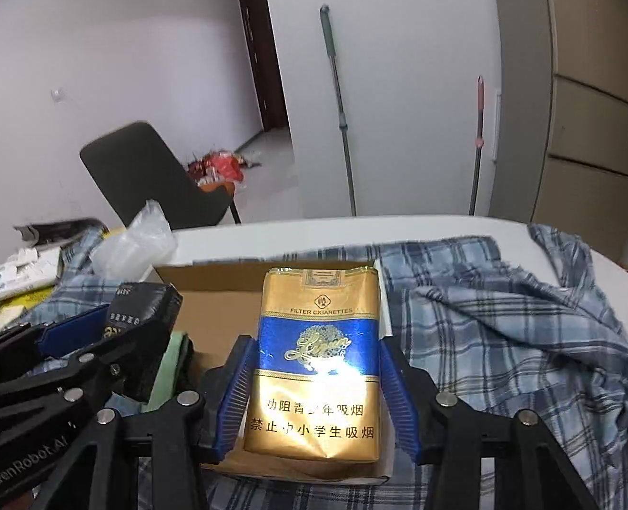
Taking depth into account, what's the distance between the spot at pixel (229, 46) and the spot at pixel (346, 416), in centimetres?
382.5 cm
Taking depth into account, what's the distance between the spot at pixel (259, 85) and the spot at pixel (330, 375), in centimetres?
417.0 cm
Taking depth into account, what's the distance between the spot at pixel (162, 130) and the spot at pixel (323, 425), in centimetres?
250.5 cm
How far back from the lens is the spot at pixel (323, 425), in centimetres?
9.5 cm
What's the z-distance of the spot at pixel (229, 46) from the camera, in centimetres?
274.9 cm
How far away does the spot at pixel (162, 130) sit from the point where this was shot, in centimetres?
199.3 cm
